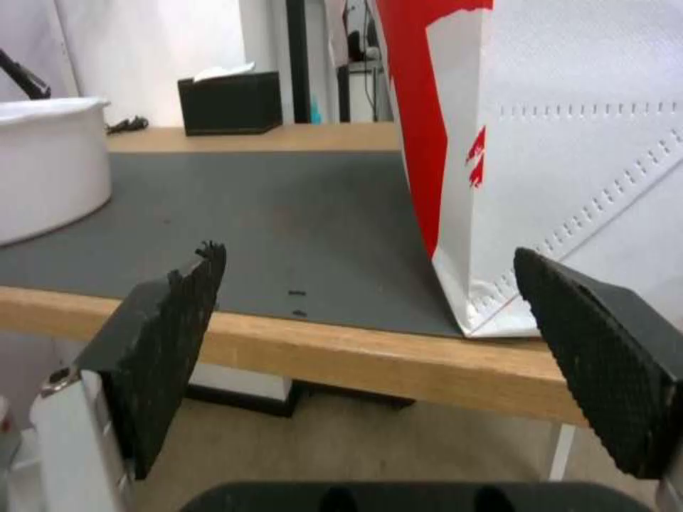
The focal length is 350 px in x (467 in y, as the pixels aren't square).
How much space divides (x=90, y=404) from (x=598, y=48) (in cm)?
23.3

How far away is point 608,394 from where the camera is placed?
8.4 centimetres

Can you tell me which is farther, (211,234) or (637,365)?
(211,234)

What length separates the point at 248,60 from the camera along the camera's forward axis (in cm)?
89.6

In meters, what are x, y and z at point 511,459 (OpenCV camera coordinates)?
(0.512, 0.467, 1.042)

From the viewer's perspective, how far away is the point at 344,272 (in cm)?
30.5

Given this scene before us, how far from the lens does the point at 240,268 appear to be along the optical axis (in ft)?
1.044

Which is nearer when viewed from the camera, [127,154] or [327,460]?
[127,154]

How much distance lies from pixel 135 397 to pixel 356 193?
380 mm

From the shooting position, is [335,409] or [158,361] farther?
[335,409]

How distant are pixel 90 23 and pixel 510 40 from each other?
114.7 centimetres

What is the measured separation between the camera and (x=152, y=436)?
0.270ft

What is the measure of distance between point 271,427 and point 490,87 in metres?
1.189

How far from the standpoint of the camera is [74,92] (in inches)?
38.22

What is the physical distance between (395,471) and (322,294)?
919 millimetres

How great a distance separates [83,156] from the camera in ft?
1.340

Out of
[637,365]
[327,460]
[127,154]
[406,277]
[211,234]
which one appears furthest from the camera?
[327,460]

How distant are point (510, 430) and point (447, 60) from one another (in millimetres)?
1153

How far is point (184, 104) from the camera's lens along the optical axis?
0.802 metres

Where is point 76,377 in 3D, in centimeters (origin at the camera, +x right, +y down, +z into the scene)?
(-5.6, 1.9, 7.2)

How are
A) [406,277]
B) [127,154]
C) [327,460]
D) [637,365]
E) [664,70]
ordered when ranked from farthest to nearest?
1. [327,460]
2. [127,154]
3. [406,277]
4. [664,70]
5. [637,365]

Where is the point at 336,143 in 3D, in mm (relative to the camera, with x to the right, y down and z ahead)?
(-11, -159, 659)

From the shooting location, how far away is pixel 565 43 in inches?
6.95
